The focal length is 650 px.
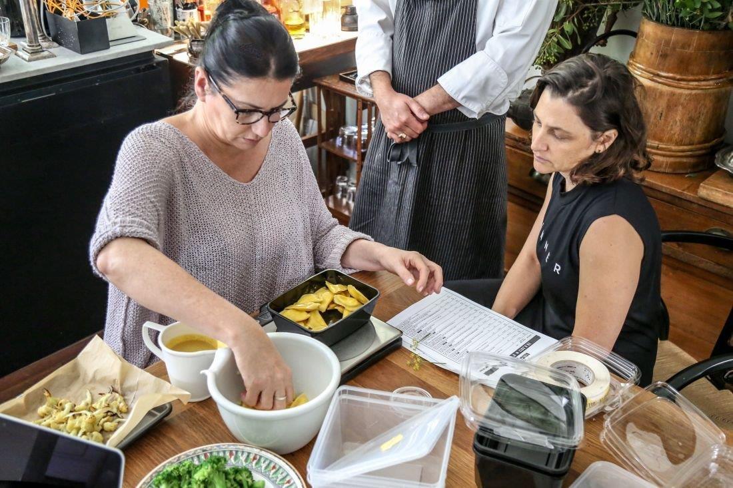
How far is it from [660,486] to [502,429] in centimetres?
27

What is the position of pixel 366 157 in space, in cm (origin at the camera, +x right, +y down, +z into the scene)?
(0, -31, 233)

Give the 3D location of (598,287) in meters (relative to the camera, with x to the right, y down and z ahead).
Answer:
(0.53, 0.10, 1.48)

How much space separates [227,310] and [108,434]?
0.86 feet

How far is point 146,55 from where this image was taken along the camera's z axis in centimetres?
247

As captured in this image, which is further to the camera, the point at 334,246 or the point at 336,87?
the point at 336,87

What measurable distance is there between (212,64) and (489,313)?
784 mm

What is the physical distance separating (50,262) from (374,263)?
1.48 metres

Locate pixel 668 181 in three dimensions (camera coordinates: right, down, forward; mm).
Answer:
(1077, -224, 2318)

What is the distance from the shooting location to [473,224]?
2246 mm

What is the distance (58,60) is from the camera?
2.25 meters

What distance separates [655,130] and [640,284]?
984mm

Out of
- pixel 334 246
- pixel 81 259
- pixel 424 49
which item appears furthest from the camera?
pixel 81 259

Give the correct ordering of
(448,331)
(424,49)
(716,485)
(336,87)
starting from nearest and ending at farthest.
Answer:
(716,485), (448,331), (424,49), (336,87)

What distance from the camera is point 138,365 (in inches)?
56.4

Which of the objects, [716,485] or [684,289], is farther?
[684,289]

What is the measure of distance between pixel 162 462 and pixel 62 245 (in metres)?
1.69

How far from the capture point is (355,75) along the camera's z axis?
3.08 m

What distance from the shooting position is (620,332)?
5.23 feet

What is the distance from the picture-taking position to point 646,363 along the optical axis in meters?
1.65

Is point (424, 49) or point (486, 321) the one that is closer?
point (486, 321)

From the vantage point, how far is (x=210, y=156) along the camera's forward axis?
56.7 inches

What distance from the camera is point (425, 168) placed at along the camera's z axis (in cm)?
217
